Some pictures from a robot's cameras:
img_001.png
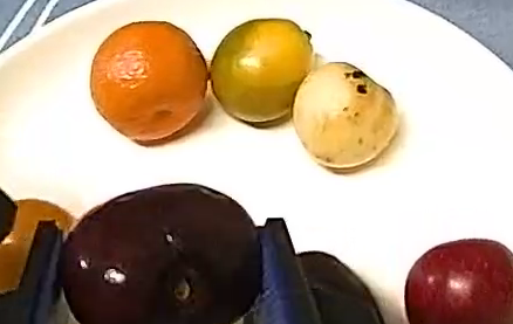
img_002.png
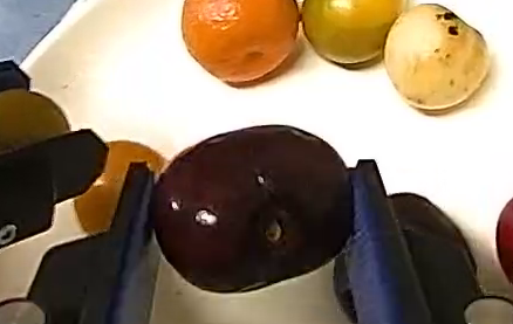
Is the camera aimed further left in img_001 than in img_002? no
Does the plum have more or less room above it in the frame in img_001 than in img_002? more
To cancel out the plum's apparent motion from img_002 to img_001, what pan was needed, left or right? left
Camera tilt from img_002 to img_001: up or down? up
